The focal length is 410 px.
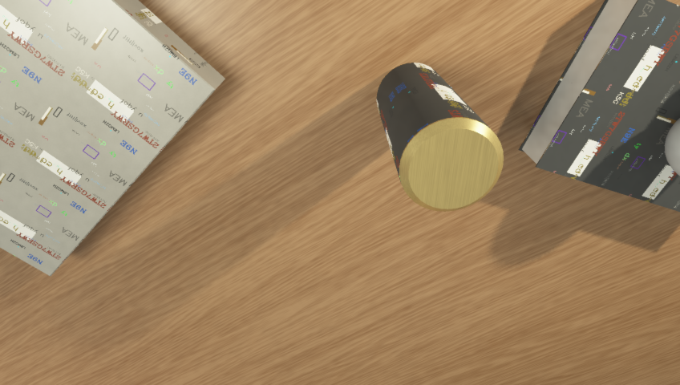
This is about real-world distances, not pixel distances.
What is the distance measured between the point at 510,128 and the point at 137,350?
0.452 meters

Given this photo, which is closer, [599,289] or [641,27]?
[641,27]

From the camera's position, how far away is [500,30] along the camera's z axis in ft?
0.980

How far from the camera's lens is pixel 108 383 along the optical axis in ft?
1.599

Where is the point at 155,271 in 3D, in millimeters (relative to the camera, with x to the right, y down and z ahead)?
(-183, 78, 405)

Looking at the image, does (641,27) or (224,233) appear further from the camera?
(224,233)

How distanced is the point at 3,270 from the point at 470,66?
0.473 meters

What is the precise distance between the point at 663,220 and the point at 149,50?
1.515ft

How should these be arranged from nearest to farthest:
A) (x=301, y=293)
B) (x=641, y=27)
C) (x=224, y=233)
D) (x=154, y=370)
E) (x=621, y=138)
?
(x=641, y=27) < (x=621, y=138) < (x=224, y=233) < (x=301, y=293) < (x=154, y=370)

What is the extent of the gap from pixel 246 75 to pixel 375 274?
0.741 ft

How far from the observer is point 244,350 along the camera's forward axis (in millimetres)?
463

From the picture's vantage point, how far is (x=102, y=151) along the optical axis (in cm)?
30.6

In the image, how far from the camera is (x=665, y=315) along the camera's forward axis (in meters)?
0.445

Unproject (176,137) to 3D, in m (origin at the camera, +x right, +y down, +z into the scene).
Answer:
(-0.135, -0.045, 0.336)

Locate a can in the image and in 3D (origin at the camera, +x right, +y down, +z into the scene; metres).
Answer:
(437, 139), at (0.047, -0.025, 0.196)

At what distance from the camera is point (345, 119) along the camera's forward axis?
33.1 centimetres

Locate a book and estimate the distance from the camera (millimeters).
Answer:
(617,104), 292 millimeters

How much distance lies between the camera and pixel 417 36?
0.300m

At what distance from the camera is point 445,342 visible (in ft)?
1.513
